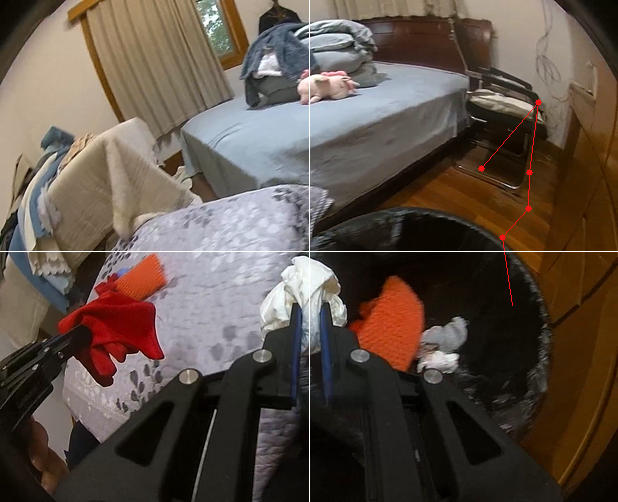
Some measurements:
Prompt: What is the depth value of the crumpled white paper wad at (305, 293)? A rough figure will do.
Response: 5 inches

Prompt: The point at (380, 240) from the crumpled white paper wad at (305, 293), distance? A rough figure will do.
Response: 9 inches

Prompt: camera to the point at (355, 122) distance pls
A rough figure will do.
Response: 31 inches

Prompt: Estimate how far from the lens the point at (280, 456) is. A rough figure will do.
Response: 8 inches

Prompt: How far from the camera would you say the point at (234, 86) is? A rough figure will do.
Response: 83 inches

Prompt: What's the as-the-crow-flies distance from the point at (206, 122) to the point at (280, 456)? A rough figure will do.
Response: 73 inches

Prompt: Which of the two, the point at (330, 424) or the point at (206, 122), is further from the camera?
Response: The point at (206, 122)

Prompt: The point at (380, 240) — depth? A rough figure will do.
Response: 13 inches

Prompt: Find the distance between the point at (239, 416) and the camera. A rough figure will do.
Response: 2 inches

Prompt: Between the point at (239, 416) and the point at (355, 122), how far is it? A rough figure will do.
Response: 36 inches

